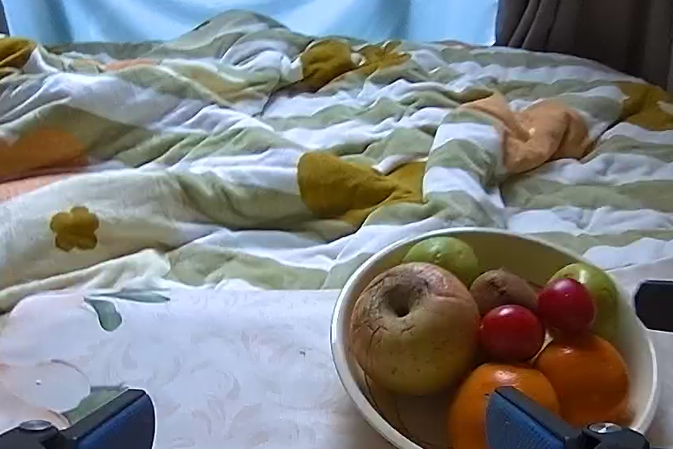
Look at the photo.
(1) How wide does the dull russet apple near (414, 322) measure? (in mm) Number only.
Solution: 65
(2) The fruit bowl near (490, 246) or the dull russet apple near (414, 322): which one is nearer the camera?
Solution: dull russet apple
